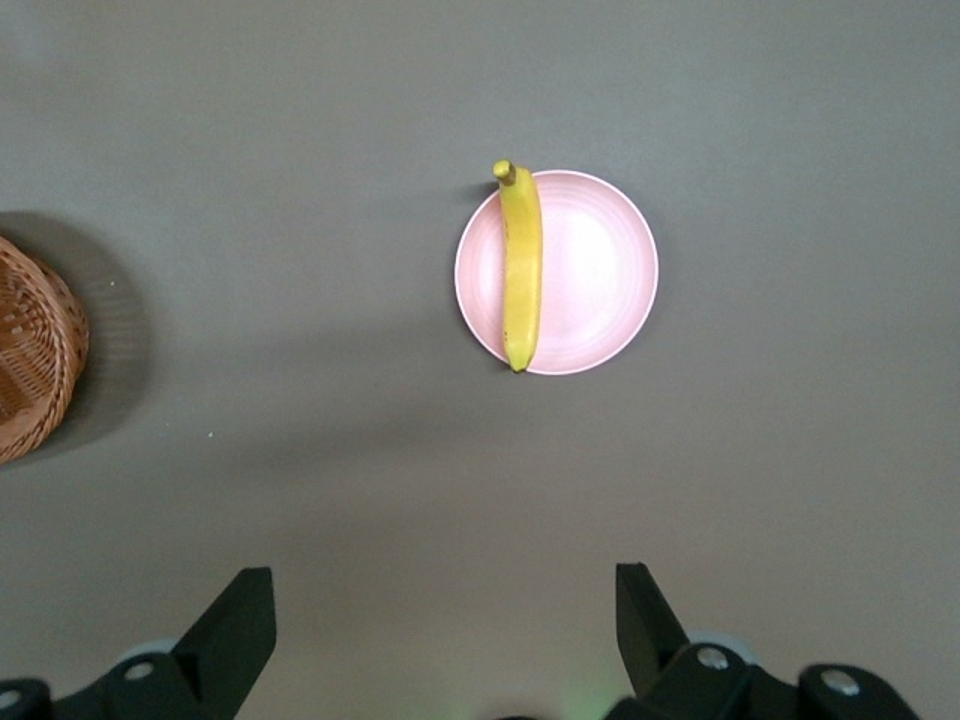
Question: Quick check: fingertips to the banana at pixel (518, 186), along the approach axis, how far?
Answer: It's 36 cm.

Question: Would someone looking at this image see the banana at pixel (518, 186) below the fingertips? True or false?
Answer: False.

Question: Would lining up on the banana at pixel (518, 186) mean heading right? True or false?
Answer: true

